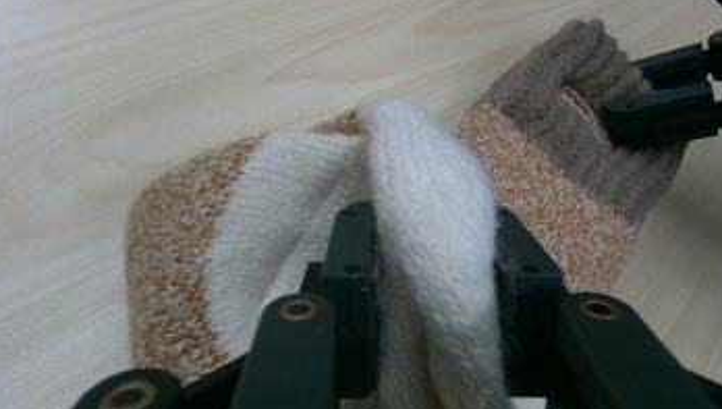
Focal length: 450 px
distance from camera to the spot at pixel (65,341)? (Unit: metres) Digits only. 0.133
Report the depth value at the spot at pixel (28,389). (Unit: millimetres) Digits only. 126
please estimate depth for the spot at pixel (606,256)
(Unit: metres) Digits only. 0.176
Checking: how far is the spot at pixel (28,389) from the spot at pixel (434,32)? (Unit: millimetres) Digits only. 215
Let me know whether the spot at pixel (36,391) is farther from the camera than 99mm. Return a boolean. True
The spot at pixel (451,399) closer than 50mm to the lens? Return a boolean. False
